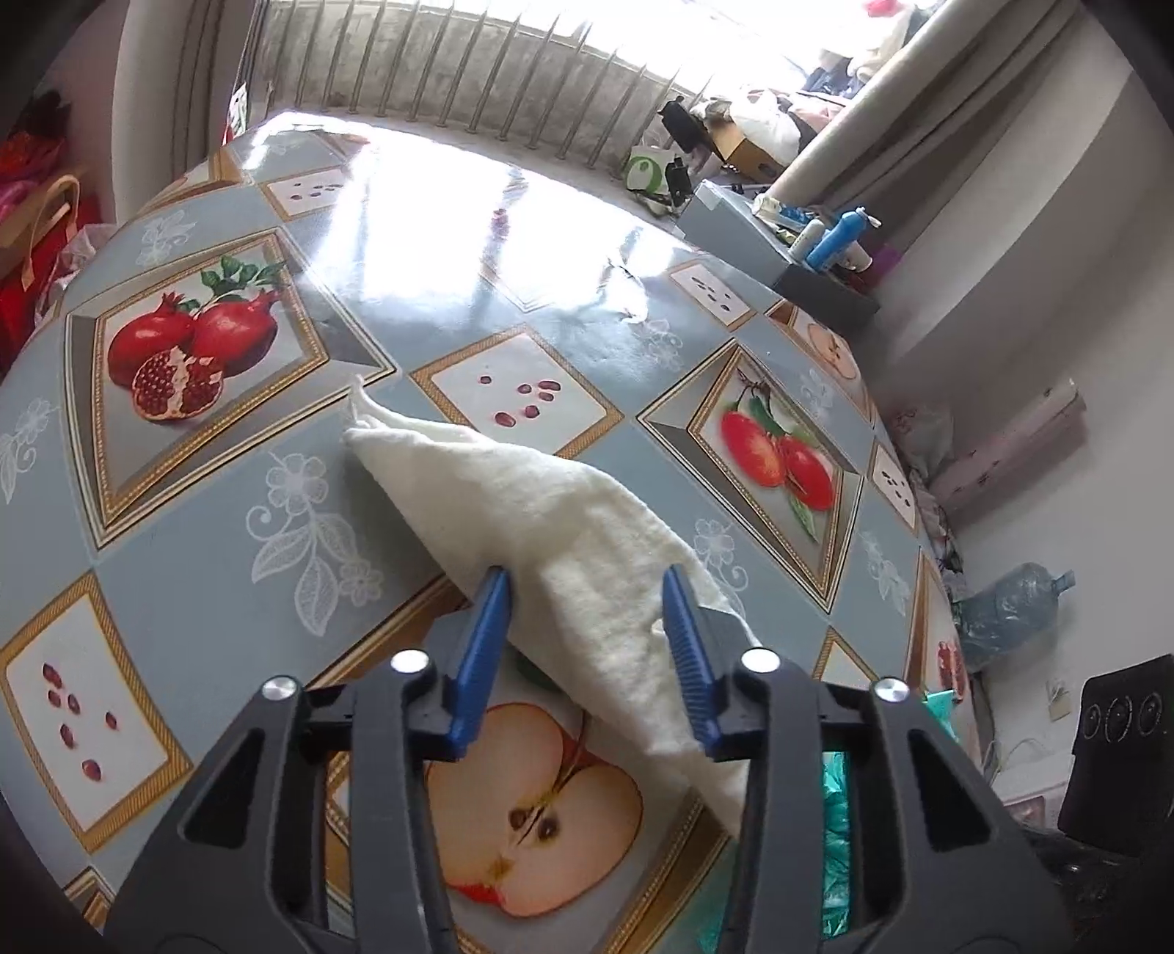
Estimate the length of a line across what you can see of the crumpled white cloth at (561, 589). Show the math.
Physical span ≈ 5.8 cm
Edges: (511, 642), (644, 502)
Span in the image = √((644 - 511)² + (642 - 502)²) = 193 px
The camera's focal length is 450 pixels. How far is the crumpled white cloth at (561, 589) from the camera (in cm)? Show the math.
Distance = focal length × physical span / span in the image = 450 × 5.8 / 193 = 13.5 cm
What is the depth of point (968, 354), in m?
1.089
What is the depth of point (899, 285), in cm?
111.9
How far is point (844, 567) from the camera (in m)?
0.216
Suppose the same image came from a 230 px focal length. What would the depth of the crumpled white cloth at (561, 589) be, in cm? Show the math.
Distance = focal length × physical span / span in the image = 230 × 5.8 / 193 = 6.9 cm
